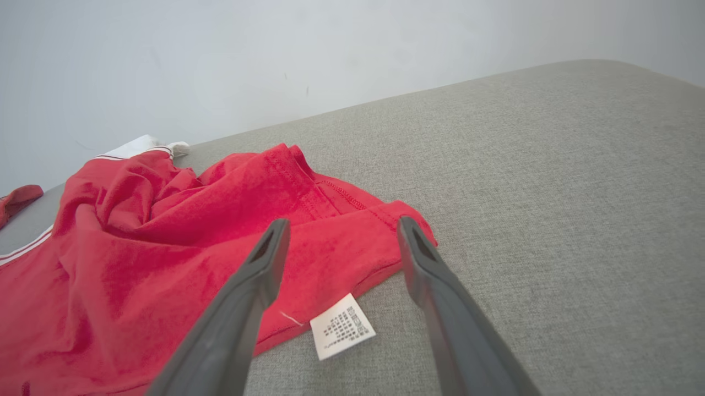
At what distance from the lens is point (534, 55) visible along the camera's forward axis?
507 mm

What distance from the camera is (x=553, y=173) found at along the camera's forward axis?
0.631 feet

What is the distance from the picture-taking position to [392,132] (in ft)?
0.940

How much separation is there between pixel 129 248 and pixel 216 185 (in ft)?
0.225

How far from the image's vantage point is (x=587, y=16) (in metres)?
0.462

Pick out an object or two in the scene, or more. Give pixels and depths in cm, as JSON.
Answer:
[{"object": "small white tag", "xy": [341, 326], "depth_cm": 13.6}, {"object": "red hem", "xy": [353, 247], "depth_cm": 16.5}]

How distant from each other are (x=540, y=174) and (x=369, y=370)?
0.179 meters

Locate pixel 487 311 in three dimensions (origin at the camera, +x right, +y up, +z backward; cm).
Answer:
(6.8, -4.8, -13.7)

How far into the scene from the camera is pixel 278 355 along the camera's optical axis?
0.476ft

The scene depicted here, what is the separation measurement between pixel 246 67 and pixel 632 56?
0.762m

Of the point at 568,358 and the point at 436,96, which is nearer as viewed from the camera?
the point at 568,358

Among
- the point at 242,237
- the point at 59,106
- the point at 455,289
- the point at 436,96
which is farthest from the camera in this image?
the point at 59,106

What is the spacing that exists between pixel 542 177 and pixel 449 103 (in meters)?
0.172

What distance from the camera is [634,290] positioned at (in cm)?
12.8

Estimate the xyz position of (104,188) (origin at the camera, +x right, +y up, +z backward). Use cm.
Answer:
(-24.9, 2.9, -25.8)

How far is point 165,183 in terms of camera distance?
0.277 metres

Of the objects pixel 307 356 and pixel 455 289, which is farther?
pixel 307 356

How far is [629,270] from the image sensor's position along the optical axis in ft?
0.441
